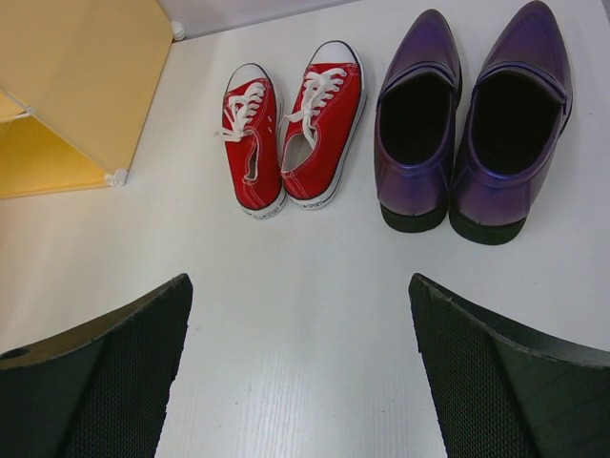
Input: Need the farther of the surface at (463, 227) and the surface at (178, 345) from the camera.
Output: surface at (463, 227)
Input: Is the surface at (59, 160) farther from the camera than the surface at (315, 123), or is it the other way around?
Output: surface at (59, 160)
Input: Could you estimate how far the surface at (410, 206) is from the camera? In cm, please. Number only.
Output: 36.0
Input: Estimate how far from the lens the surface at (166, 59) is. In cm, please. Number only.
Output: 69.0
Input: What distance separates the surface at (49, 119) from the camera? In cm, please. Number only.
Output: 46.1
